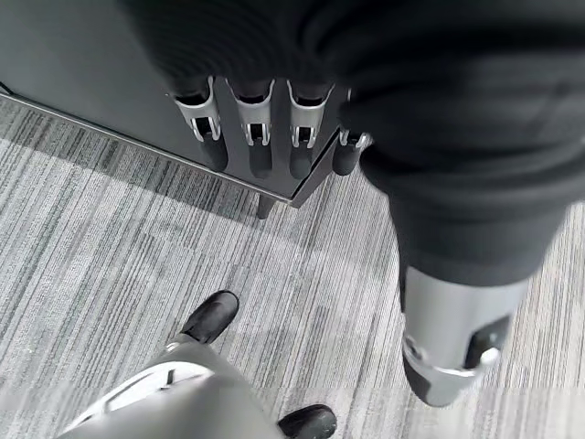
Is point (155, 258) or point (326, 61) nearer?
point (326, 61)

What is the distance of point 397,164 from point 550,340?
982mm

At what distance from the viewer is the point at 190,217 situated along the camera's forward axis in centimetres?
60.5

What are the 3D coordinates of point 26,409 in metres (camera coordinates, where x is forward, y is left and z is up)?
(0.498, 0.477, -0.303)

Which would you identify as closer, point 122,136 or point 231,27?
point 231,27

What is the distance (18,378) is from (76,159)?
0.41 m

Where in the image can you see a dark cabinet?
(83, 64)

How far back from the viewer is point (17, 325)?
0.52m

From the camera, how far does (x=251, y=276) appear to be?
0.61 meters

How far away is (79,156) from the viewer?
584mm

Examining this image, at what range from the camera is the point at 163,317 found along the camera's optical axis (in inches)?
22.18

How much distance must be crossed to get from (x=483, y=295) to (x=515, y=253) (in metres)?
0.01

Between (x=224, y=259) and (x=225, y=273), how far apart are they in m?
0.03

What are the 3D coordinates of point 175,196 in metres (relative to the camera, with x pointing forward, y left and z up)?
(0.606, 0.261, 0.085)

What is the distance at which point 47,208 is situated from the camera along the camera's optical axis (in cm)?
55.6

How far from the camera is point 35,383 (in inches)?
19.96

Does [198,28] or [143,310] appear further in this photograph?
[143,310]

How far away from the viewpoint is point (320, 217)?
0.66 metres
